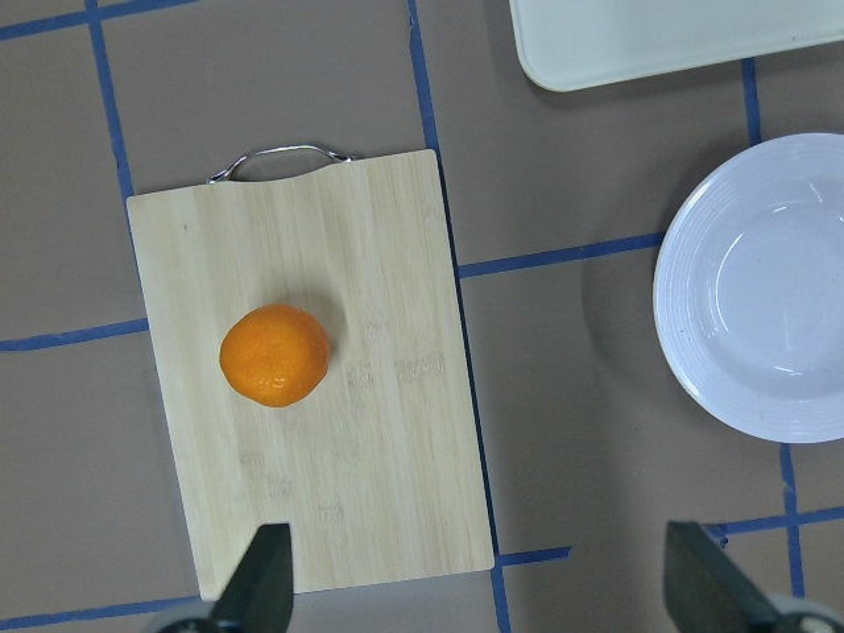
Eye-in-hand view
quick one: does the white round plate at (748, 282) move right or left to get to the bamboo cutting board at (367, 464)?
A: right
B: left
B
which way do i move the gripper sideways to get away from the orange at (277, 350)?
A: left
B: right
B
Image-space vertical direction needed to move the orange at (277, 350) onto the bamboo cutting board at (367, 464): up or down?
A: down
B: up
A
